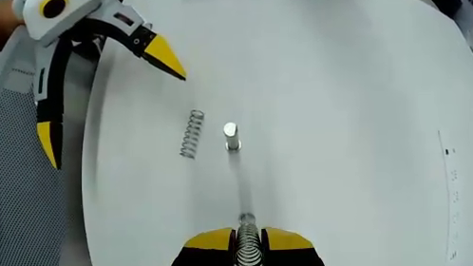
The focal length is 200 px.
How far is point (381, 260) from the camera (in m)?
0.17
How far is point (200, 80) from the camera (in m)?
0.23
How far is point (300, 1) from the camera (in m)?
0.28
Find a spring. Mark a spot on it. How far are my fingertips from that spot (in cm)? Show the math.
Where the fingertips would meet: pixel (246, 234), depth ≈ 12.5 cm
Spring: pixel (188, 150), depth ≈ 21.1 cm
Ahead = object depth − fingertip depth = 21.1 − 12.5 = 8.6 cm
Right of the fingertips ≈ -6.0 cm
Down from the fingertips ≈ -5.3 cm
Straight-line distance = √(ahead² + right² + down²) = √(8.6² + (-6.0)² + (-5.3)²) = 11.7 cm
